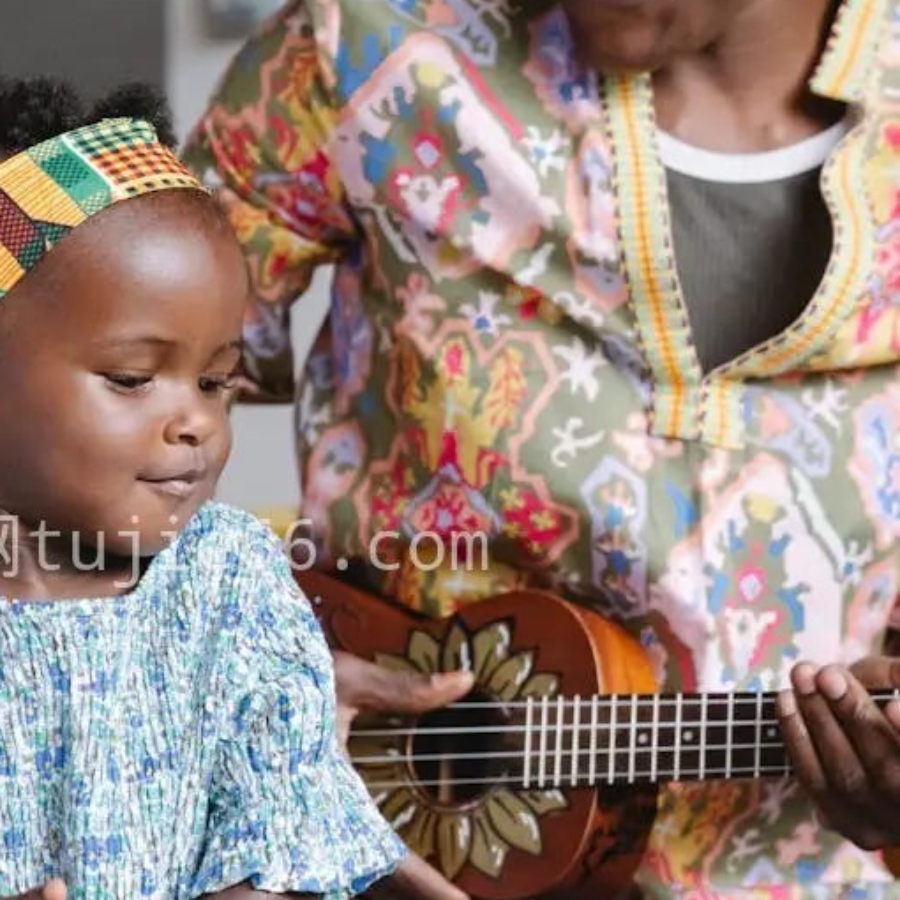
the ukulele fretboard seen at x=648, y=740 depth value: 1.55 meters
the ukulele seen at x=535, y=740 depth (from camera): 1.56 meters
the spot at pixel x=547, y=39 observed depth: 1.61 meters
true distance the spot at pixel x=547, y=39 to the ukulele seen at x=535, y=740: 0.31 meters
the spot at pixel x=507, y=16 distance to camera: 1.62 meters
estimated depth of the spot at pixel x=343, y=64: 1.62 meters
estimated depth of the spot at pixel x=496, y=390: 1.60 meters
